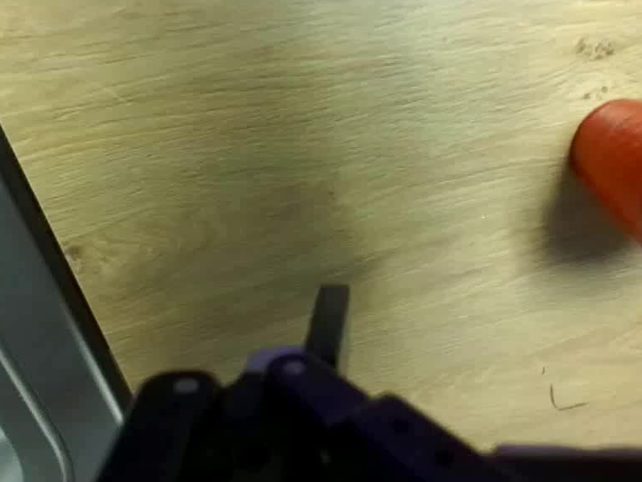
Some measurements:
1. Estimate how far from the lens point column 147, row 368 is. Give it in cm. A rough figure will do.
In camera coordinates, point column 147, row 368 has a depth of 42 cm.
2. Need the closer of point column 532, row 170 and point column 498, row 426 to the camera.
The nearer to the camera, of point column 532, row 170 and point column 498, row 426, is point column 532, row 170.
3. What's the 3D distance point column 498, row 426 to point column 147, row 368, in cm? A rough figure will do.
The estimated distance from point column 147, row 368 to point column 498, row 426 is 26 cm.
4. 80 cm — is point column 569, row 396 closer than that to the camera?
yes
5. Compute the depth of point column 230, row 283 in camera coordinates. Give it in cm. A rough figure will do.
The depth of point column 230, row 283 is 40 cm.
